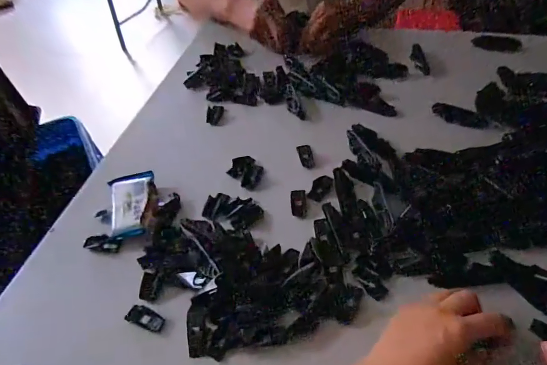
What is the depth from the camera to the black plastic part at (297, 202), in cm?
47.1
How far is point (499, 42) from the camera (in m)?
0.620
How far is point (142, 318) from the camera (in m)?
0.379
